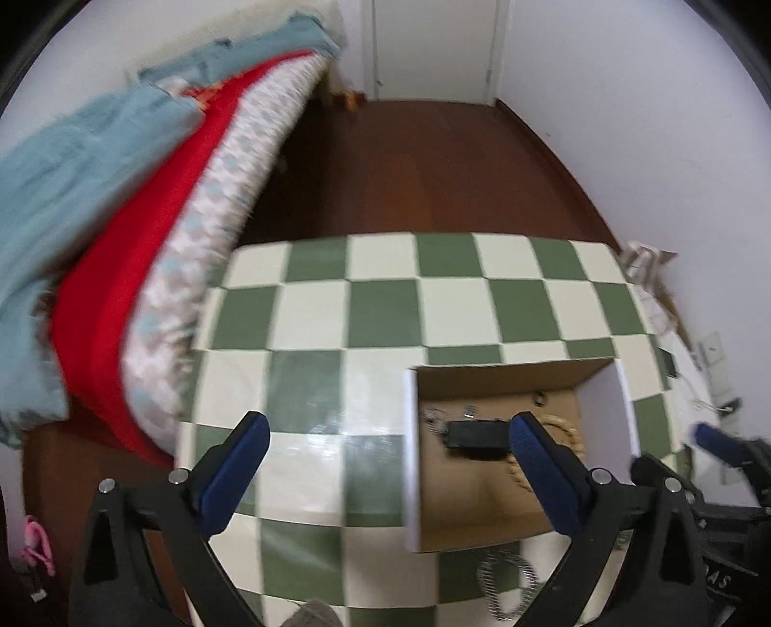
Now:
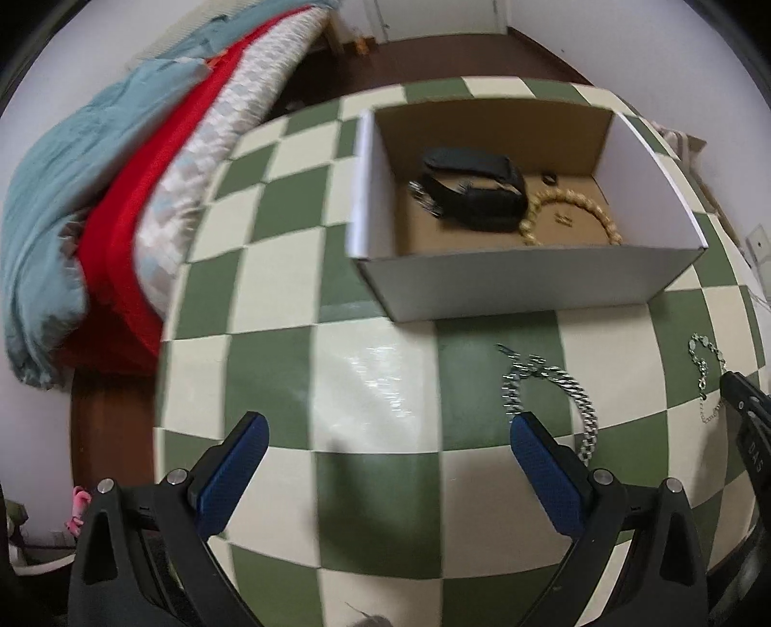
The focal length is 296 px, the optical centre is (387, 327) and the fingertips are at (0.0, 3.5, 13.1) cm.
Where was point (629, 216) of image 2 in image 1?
[592, 436]
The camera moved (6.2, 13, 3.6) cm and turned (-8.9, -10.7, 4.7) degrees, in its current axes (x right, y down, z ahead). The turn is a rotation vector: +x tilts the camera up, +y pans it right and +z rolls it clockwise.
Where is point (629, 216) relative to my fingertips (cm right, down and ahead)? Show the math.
Same point in image 1: (592, 436)
Lens distortion: too large to triangulate
Estimated depth ≈ 14.1 cm
Right of the camera ≈ 16.5 cm
Down from the camera ≈ -7.6 cm
Offset = (right, down, depth) − fingertips = (16.5, -7.6, 14.1) − (0.0, 3.5, 13.1) = (16.5, -11.1, 1.0) cm
Would the fingertips close on that exact spot? no
